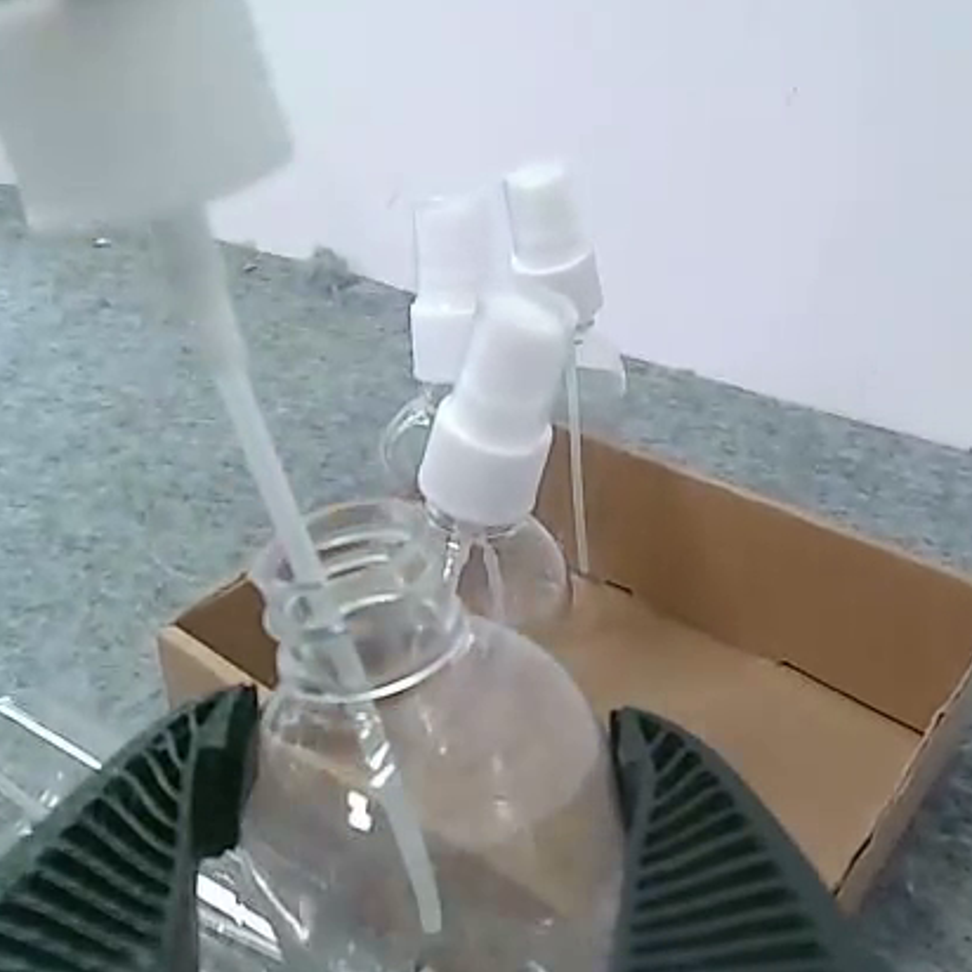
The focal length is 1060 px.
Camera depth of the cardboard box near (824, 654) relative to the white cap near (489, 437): farther.
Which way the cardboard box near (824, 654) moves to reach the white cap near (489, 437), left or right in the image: left.
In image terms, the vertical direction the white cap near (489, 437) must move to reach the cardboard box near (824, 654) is down.
